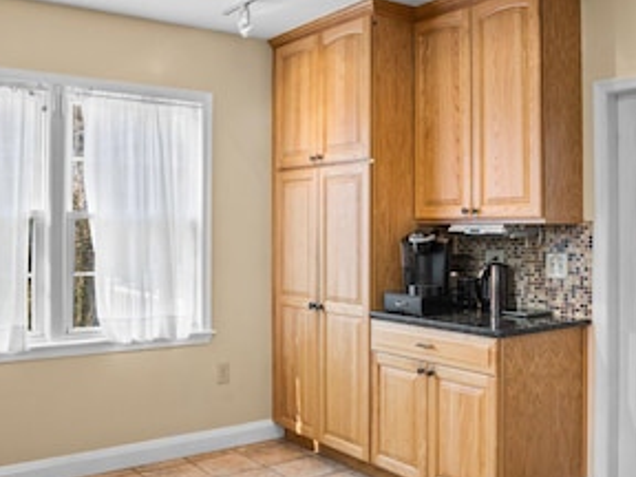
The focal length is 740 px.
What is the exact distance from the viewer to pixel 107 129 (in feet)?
13.8

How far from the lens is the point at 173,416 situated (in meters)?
4.48

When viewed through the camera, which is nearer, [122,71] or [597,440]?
[597,440]

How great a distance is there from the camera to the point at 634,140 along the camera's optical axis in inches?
135

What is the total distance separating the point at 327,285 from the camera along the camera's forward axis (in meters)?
4.34

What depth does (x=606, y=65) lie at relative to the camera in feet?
11.3

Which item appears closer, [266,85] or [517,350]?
[517,350]

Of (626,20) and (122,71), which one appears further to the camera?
(122,71)

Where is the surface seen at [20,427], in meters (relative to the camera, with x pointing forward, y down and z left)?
(4.01, 0.99, 1.56)

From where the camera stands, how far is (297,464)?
433cm

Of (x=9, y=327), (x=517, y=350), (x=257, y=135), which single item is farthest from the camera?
(x=257, y=135)

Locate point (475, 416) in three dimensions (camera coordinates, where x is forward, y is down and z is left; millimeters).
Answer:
(3383, 814, -730)

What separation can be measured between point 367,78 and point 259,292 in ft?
5.27

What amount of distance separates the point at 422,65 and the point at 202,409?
96.2 inches

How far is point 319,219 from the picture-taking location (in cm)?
441

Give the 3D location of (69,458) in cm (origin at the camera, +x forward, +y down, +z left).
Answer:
(414, 120, 135)

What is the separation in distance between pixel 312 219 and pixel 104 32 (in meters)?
1.60

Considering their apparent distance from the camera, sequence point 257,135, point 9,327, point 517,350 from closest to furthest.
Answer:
1. point 517,350
2. point 9,327
3. point 257,135

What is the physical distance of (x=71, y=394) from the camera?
13.6 ft

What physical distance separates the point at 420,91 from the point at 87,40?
1.89 m

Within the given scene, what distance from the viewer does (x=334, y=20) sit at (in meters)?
4.22

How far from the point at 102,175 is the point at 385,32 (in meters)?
1.77

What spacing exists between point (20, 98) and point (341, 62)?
5.69ft
